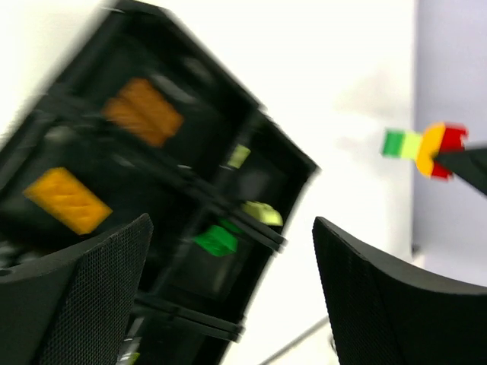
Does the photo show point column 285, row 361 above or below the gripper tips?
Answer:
Below.
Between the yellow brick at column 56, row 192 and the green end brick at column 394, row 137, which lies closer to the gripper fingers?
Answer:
The yellow brick.
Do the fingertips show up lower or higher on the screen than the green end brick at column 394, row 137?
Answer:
Lower.
